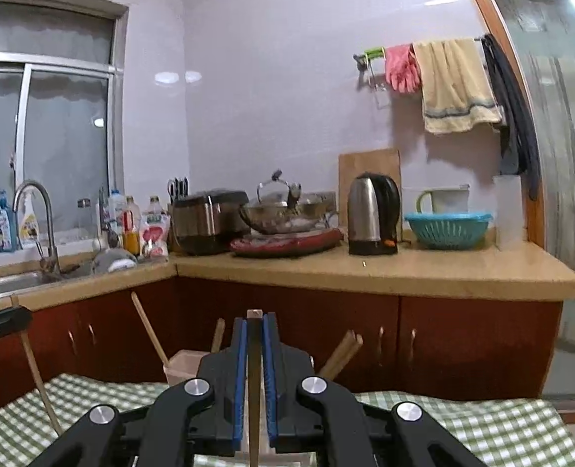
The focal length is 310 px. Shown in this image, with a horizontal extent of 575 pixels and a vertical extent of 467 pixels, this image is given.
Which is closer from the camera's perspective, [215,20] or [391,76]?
[391,76]

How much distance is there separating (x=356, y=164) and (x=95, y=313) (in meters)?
1.07

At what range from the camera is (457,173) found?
997 mm

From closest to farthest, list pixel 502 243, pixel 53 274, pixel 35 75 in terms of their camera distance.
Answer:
pixel 502 243 < pixel 53 274 < pixel 35 75

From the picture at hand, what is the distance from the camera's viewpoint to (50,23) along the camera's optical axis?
1083 millimetres

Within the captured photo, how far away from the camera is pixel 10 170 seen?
38.99 inches

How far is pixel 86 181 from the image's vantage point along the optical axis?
1388 mm

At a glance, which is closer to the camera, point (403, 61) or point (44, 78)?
point (403, 61)

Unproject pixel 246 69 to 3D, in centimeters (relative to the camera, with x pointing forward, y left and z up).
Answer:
(146.3, 19.5, 87.6)

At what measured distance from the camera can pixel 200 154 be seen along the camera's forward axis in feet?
5.60

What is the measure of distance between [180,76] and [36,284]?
4.988ft

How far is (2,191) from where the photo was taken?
871 mm

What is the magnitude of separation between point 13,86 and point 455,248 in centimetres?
203.7

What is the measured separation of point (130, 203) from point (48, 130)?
691mm

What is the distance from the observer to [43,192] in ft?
3.02

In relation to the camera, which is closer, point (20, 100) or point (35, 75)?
point (20, 100)

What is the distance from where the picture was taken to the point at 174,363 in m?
0.37

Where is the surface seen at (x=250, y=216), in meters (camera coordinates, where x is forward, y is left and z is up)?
(1.041, 0.124, 0.057)

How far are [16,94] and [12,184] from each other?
0.48 m

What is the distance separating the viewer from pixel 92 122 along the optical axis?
4.651ft

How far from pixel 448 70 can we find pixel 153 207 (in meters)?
1.34

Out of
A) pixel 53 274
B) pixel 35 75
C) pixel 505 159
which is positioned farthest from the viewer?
pixel 35 75

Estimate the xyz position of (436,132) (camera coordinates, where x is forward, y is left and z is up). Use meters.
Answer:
(0.965, -0.539, 0.361)
